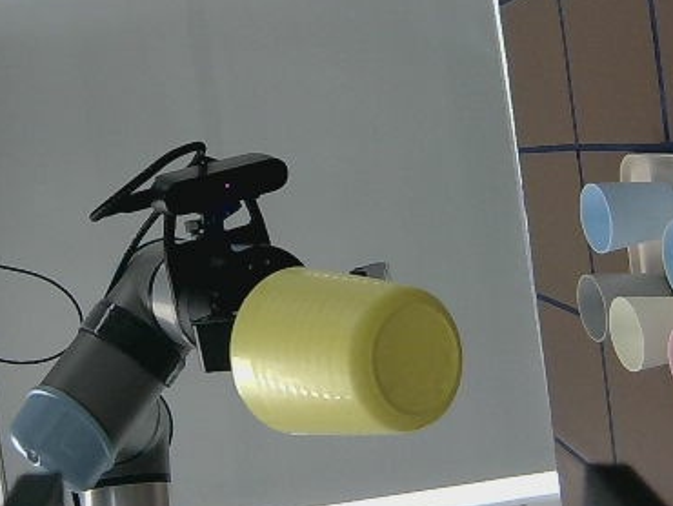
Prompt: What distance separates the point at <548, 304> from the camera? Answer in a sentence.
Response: The distance between the lens and the point at <548, 304> is 1.39 m.

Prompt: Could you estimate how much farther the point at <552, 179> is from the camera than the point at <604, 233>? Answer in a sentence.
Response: With the point at <604, 233> set to zero depth, the point at <552, 179> sits at 0.33 m.

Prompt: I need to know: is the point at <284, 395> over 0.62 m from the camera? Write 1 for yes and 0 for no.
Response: 0

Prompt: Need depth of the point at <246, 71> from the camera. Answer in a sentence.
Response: The camera's distance to the point at <246, 71> comes out to 2.52 m.

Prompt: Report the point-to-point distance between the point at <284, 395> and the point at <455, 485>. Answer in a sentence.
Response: The distance from the point at <284, 395> to the point at <455, 485> is 2.31 m.

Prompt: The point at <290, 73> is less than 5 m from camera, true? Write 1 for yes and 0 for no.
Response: 1

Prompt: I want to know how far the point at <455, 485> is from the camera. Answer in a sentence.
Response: The camera's distance to the point at <455, 485> comes out to 2.67 m.

